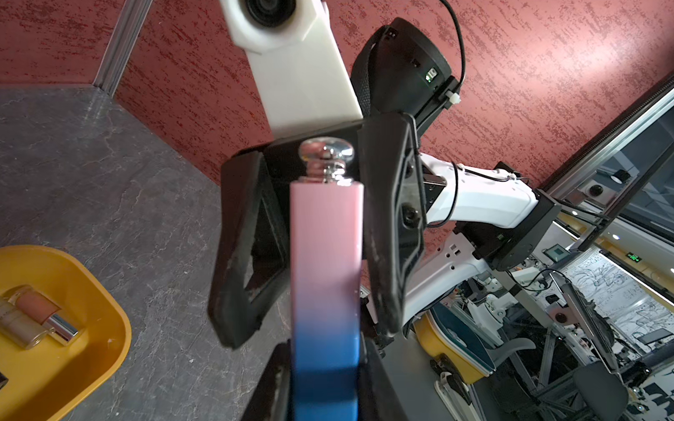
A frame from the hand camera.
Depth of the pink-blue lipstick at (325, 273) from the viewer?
Approx. 7.7 centimeters.

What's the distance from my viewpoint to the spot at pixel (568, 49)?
Approx. 61.7 centimeters.

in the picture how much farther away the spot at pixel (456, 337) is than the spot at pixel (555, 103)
Approx. 23.4 centimeters.

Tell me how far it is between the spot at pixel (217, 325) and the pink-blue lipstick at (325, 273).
Approx. 3.6 centimeters.

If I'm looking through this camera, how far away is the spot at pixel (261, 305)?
Approx. 10.5 centimeters.

